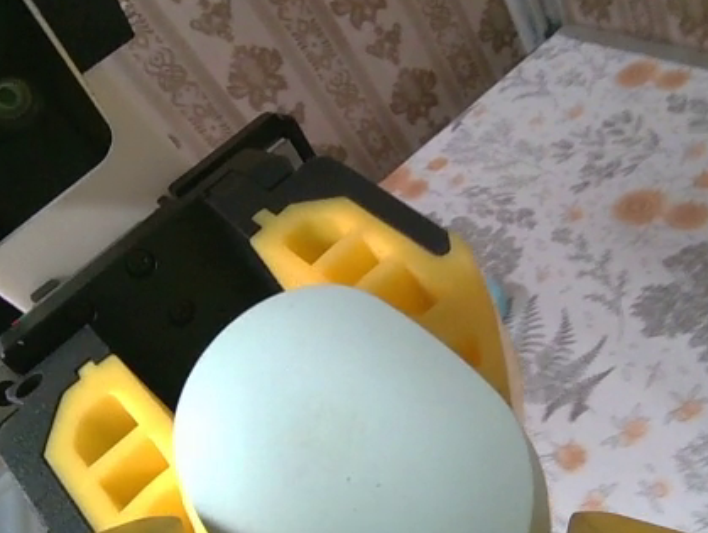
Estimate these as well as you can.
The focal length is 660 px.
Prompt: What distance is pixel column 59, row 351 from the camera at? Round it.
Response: 5 in

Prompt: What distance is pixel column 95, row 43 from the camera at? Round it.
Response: 5 in

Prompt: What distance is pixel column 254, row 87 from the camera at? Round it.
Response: 28 in

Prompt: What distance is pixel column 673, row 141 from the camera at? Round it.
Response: 22 in

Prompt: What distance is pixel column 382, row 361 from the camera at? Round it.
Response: 3 in

